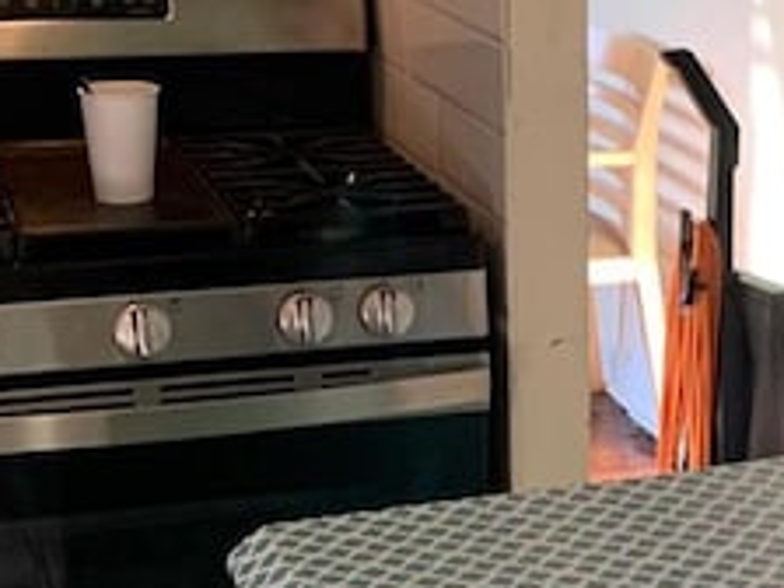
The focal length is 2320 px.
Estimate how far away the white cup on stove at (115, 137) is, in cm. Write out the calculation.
Edge pixels: (119, 80), (119, 210)
True size ≈ 14.9 cm
Apparent size = 210 - 80 = 130 px
Depth = focal length × true size / apparent size = 2320 × 14.9 / 130 = 265.9 cm
